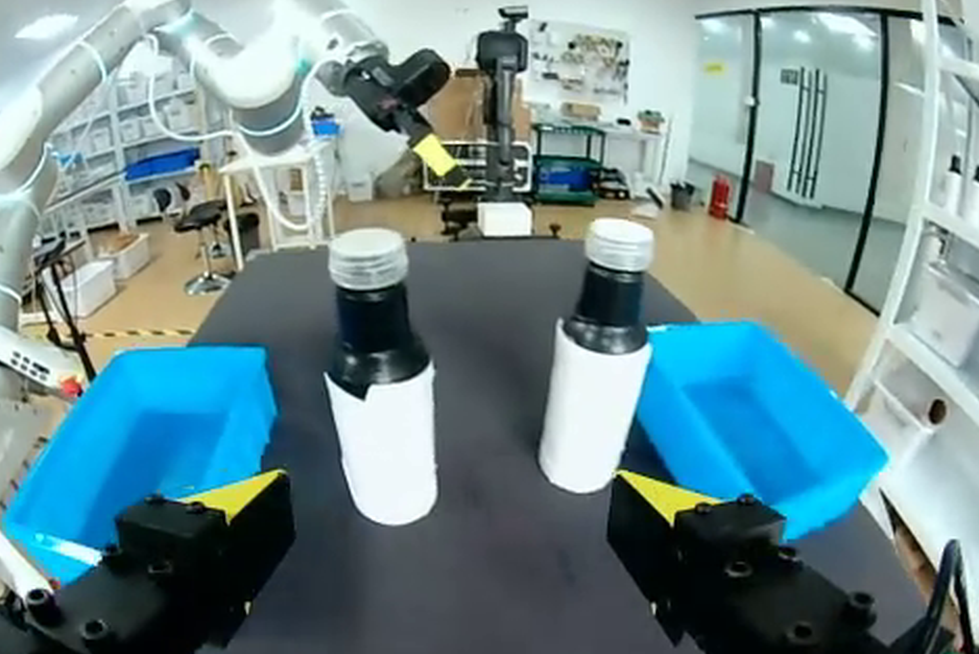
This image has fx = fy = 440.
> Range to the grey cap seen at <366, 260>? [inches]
7.9
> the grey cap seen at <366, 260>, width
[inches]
1.4
